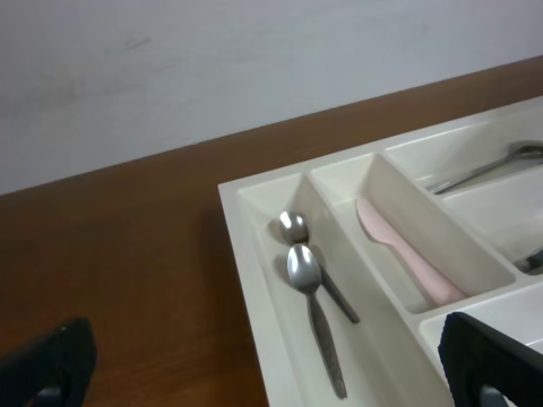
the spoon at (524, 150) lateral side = right
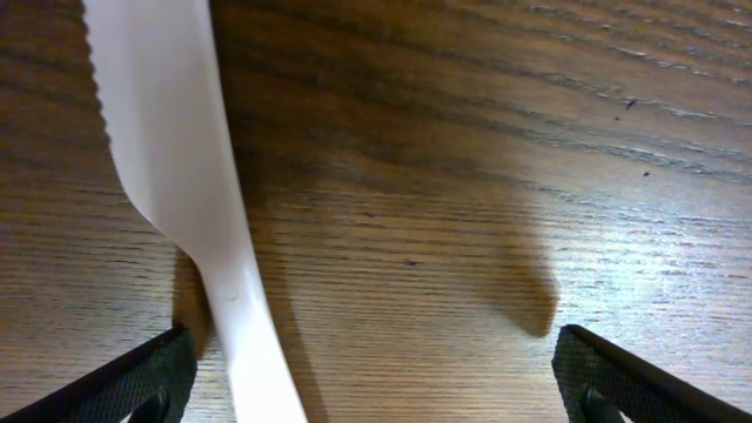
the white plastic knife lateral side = left
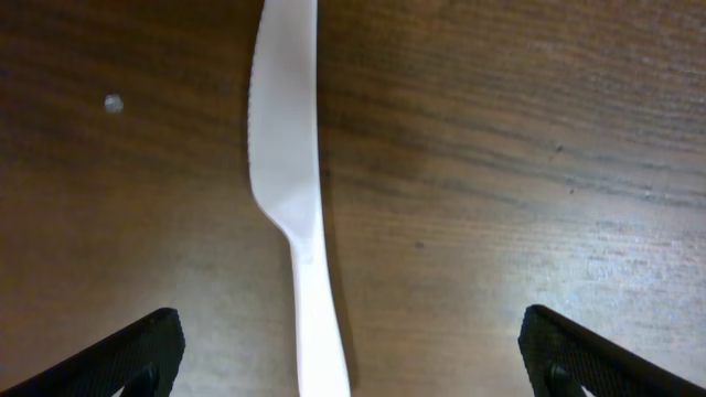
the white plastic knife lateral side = left
